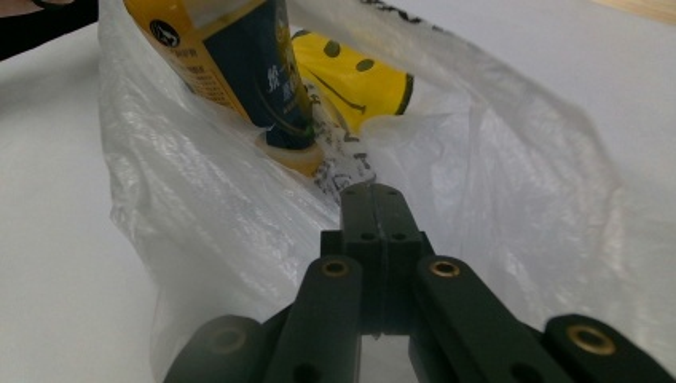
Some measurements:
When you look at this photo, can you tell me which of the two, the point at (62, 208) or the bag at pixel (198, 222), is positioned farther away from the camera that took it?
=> the point at (62, 208)
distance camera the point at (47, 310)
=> 19.5 centimetres
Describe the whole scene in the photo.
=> A translucent plastic bag lies on a white surface, with a labelled container at its opening and a yellow smiley face visible behind it. A black gripper reaches in from the bottom of the view, and part of a hand shows at the top left corner.
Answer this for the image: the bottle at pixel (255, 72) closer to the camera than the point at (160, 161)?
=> yes
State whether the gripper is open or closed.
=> The gripper is closed, with its two fingertips together.
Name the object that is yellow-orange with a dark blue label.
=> It is a bottle.
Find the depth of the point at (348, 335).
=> 5.3 centimetres
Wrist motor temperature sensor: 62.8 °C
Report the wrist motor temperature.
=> The wrist motor temperature is 62.8 °C.
